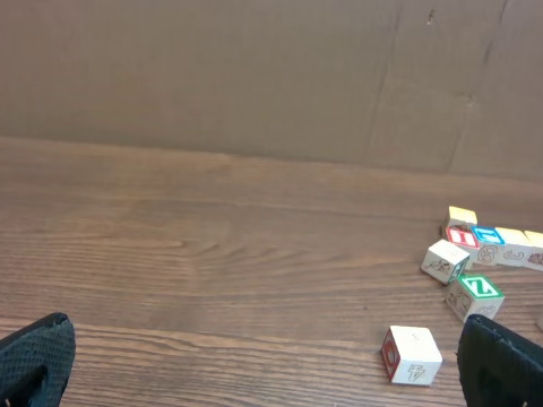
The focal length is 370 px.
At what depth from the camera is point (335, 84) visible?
55.7 centimetres

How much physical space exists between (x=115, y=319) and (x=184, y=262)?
0.088 metres

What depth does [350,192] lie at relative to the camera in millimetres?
528

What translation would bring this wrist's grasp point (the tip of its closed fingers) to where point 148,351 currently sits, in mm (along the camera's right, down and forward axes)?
(-89, 78, 179)

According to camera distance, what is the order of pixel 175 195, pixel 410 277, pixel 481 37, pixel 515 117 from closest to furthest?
pixel 410 277
pixel 175 195
pixel 481 37
pixel 515 117

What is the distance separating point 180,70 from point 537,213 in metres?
0.558

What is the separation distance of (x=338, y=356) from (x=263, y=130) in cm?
39.4

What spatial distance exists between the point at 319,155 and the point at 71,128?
413mm

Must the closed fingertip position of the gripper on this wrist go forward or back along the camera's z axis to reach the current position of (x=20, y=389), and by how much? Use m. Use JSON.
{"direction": "back", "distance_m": 0.026}

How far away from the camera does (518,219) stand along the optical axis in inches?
19.88

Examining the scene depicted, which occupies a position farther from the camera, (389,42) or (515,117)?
(515,117)

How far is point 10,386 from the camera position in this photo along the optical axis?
0.065 meters

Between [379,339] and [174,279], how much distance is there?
0.189m

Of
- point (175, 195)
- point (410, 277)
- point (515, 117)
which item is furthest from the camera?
point (515, 117)

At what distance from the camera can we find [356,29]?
1.704ft

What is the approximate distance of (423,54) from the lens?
536mm

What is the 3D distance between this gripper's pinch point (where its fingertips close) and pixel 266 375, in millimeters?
194

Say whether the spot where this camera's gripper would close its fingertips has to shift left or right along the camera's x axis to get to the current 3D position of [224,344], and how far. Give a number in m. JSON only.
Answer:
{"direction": "left", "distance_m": 0.033}

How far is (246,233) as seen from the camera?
0.420 metres

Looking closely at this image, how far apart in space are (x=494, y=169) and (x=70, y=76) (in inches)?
27.70

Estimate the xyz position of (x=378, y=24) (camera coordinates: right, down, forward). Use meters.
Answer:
(0.149, -0.250, 0.515)

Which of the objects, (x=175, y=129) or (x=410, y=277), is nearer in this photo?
(x=410, y=277)

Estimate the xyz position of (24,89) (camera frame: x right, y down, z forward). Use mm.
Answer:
(-392, -180, 567)

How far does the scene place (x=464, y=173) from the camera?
62.8 cm

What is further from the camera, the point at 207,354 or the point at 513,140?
the point at 513,140

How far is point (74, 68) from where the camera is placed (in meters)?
0.549

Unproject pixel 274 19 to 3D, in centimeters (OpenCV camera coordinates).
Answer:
(0.4, -25.7, 51.3)
